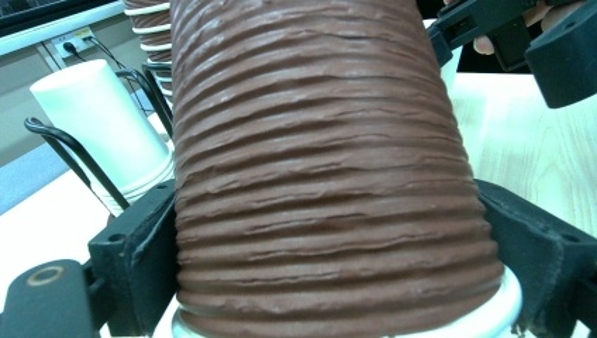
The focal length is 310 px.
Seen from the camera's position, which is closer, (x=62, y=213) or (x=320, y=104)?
(x=320, y=104)

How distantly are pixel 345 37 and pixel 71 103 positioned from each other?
0.744 feet

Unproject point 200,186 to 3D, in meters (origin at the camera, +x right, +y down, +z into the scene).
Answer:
(-0.020, 0.003, 0.062)

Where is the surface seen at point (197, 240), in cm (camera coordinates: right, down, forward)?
(-2.0, 1.4, 6.1)

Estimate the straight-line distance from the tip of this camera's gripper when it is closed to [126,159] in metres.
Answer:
0.197

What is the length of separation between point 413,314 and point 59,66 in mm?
1691

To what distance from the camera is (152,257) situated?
6.8 cm

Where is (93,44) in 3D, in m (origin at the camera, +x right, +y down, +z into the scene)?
(-0.930, -0.568, 1.376)

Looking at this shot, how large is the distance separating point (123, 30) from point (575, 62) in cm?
178.4

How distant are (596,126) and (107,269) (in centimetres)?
39.3

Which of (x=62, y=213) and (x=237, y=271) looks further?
(x=62, y=213)

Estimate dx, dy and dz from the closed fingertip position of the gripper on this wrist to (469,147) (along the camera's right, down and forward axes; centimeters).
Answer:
(15.7, -2.9, 18.4)

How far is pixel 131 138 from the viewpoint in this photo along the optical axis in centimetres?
24.2

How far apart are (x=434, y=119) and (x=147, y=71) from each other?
292 mm

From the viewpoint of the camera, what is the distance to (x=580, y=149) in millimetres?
266

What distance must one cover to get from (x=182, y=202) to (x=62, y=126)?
214 millimetres

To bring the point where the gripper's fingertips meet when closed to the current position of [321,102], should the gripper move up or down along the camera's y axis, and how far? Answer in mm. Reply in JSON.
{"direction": "up", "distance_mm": 20}

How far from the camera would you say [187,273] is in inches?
2.51

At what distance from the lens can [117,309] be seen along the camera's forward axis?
0.063 meters

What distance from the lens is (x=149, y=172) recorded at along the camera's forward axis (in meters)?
0.258

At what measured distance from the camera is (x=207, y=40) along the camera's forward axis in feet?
0.209

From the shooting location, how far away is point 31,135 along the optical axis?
1.298 metres

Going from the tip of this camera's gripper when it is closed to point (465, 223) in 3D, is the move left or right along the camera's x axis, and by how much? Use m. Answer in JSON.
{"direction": "right", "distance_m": 0.023}

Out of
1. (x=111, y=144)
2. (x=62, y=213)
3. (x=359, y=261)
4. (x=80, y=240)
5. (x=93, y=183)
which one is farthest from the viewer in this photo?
(x=62, y=213)

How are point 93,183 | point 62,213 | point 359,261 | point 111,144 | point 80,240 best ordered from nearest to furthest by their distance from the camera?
point 359,261 → point 111,144 → point 93,183 → point 80,240 → point 62,213

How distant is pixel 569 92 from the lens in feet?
0.323

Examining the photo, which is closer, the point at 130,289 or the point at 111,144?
the point at 130,289
